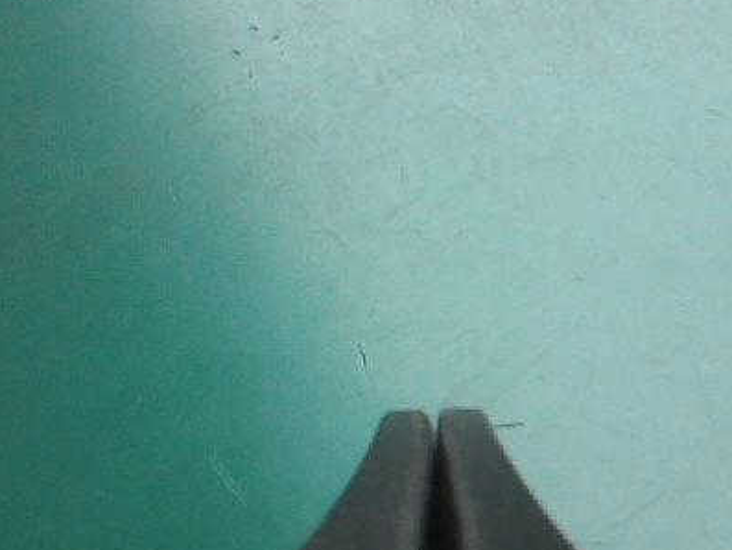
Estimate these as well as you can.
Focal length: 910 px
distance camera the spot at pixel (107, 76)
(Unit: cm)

35.7 centimetres

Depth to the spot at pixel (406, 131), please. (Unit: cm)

32.7 centimetres

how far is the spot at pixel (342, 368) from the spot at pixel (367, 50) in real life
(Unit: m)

0.128 metres

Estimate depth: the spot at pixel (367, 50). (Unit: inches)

13.6 inches

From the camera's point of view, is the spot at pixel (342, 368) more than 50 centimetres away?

No

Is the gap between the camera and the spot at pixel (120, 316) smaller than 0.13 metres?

No

